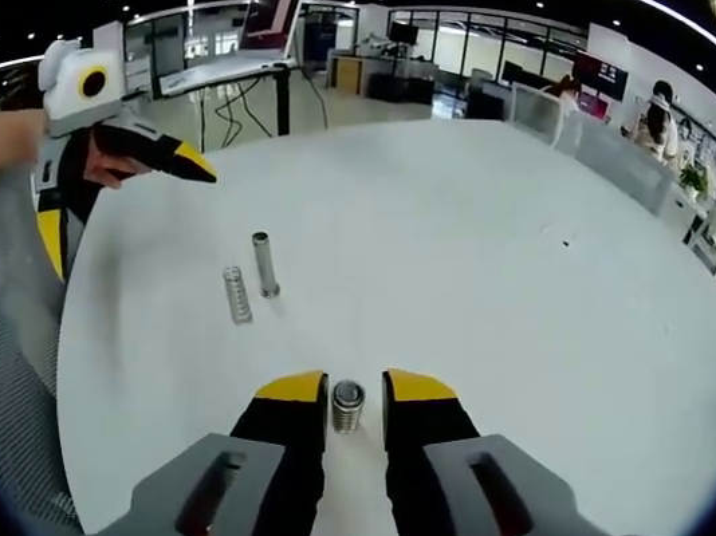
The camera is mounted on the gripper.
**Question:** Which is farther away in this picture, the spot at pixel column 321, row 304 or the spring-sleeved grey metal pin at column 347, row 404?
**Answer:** The spot at pixel column 321, row 304.

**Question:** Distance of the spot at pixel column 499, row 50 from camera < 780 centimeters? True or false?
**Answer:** True.

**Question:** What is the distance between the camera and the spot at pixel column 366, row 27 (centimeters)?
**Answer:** 412.4 centimeters.

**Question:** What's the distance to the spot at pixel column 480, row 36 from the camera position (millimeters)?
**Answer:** 3644 millimeters.

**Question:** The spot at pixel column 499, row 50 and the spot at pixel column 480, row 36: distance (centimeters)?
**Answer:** 45.1 centimeters.

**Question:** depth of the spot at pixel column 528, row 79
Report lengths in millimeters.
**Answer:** 3247 millimeters.

